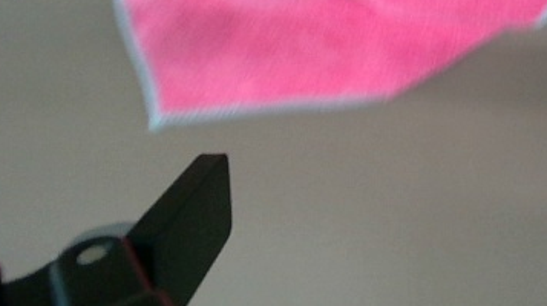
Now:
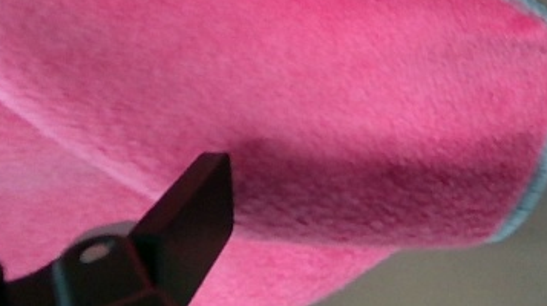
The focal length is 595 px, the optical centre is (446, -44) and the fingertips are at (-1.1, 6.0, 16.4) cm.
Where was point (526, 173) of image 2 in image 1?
out of view
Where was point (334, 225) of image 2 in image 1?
[457, 13]
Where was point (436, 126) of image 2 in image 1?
out of view
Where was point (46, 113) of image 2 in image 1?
out of view
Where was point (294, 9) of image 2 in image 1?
out of view
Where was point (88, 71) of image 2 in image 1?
out of view
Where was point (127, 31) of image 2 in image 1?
out of view
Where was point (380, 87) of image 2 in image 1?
out of view
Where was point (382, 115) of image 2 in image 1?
out of view
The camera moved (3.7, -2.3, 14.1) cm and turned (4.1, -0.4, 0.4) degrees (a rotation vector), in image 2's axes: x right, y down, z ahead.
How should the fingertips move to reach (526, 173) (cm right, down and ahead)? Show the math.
Same point in image 1: out of view, so can't triangulate
Estimated depth ≈ 16.8 cm
Right of the camera = (x - centre x) * depth / focal length = (526 - 446) * 16.8 / 595 = 2.3 cm
Down from the camera = (y - centre y) * depth / focal length = (173 - (-44)) * 16.8 / 595 = 6.1 cm
Offset = (right, down, depth) - fingertips = (2.3, 6.1, 16.8) - (-1.1, 6.0, 16.4) = (3.4, 0.1, 0.4) cm
Would closing now pinch that exact spot? maybe
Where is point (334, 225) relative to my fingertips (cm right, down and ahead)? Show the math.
Same point in image 1: (457, 13)
Lens distortion: small
Corrected for the turn = (457, 13) rotated by (-4.1, 0.4, -0.4) degrees = (462, 56)
Disparity in y = 56 - 225 = -169 px
Pixels from centre = 56 - (-44) = 100 px
Depth = (focal length * move down - pixels from centre * move ahead) / disparity = (595 * (-2.3) - 100 * 14.1) / (-169) = (-1368.5 - 1410) / (-169) = -2778.5 / (-169) = 16.4 cm
Right of the camera = (x - centre x) * depth / focal length = (334 - 446) * 16.4 / 595 = -3.1 cm
Down from the camera = (y - centre y) * depth / focal length = (225 - (-44)) * 16.4 / 595 = 7.4 cm
Offset = (right, down, depth) - fingertips = (-3.1, 7.4, 16.4) - (-1.1, 6.0, 16.4) = (-2.0, 1.4, 0.0) cm
Would closing now pinch that exact spot? maybe
